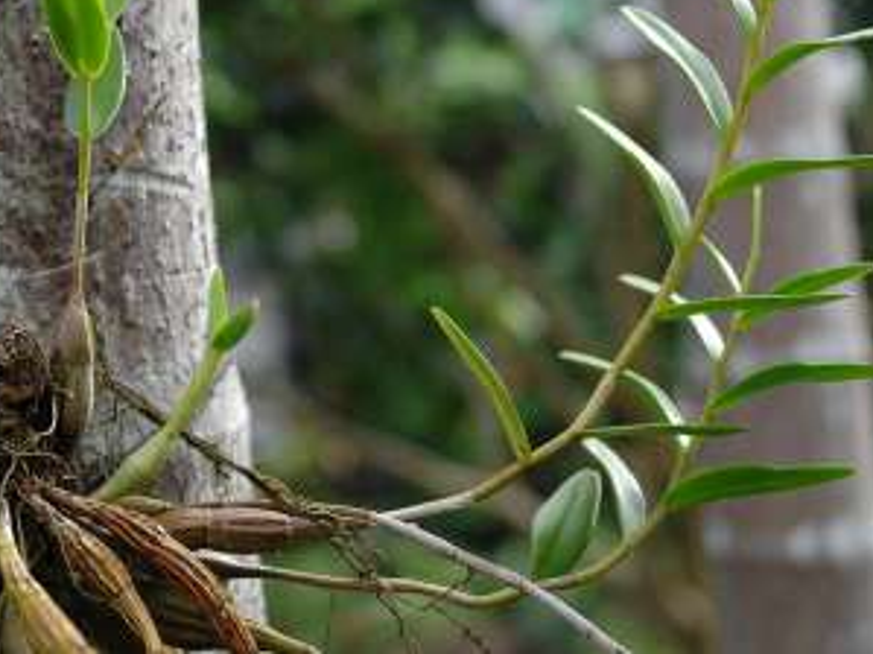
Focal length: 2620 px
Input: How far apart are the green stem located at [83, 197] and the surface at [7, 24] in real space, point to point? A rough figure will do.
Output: Approximately 58 millimetres
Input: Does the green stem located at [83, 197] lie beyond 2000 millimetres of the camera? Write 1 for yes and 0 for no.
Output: 0
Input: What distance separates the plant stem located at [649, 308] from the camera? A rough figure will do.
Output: Approximately 705 millimetres
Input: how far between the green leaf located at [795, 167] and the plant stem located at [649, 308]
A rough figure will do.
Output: Approximately 55 millimetres
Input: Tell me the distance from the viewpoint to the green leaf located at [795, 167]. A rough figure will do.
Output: Approximately 694 millimetres
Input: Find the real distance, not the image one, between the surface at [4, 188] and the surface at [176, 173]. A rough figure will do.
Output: Approximately 51 millimetres
